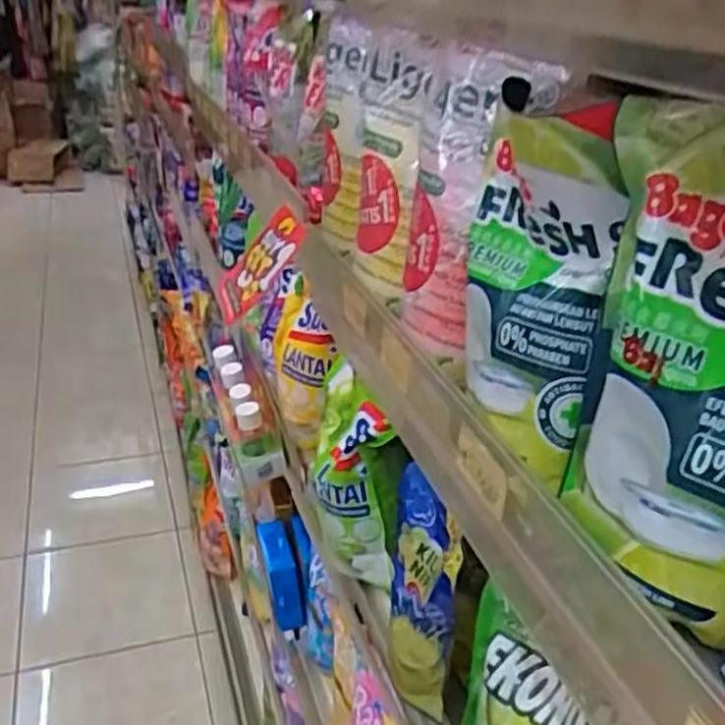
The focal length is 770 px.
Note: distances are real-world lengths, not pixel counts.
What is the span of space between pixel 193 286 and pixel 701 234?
1.889m

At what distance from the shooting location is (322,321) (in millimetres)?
819

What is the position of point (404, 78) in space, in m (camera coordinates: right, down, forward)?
(0.030, -0.202, 0.544)

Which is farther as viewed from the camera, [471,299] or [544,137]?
[471,299]

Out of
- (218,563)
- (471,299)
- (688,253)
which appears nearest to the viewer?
(688,253)

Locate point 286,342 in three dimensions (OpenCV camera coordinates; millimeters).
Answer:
(-86, -23, 865)

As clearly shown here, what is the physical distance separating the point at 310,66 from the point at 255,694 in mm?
1337

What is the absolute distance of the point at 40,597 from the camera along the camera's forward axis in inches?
87.43

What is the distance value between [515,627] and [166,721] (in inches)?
61.19

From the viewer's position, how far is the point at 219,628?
1.988m

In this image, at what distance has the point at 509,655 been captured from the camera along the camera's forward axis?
18.01 inches

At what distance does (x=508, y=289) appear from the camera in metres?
0.395

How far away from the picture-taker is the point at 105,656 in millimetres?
1951

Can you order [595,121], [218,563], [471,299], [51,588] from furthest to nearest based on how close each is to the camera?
[51,588]
[218,563]
[471,299]
[595,121]

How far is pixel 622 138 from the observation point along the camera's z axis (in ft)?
0.988

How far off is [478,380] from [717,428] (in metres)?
0.144

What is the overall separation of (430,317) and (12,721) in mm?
1735

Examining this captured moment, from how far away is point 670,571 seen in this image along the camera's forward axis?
0.297m

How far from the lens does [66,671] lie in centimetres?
189.9

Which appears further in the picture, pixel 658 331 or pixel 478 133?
pixel 478 133

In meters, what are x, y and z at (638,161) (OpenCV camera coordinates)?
(0.106, -0.077, 0.294)

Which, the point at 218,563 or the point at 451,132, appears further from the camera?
the point at 218,563

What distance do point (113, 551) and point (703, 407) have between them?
7.796 ft
